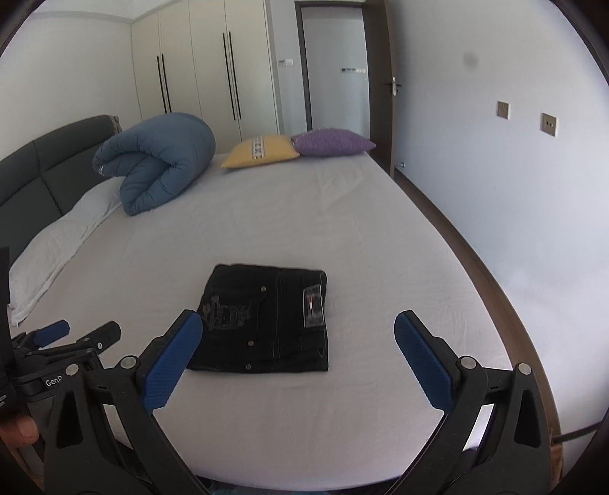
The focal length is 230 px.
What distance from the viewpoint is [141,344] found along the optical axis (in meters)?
0.393

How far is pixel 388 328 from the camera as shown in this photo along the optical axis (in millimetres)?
417

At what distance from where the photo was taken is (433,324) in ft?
1.348

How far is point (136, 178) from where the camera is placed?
0.927 m

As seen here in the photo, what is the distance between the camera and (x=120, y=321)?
43.6 cm

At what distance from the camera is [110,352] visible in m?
0.368

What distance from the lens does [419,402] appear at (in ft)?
0.964

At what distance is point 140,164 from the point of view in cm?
92.5
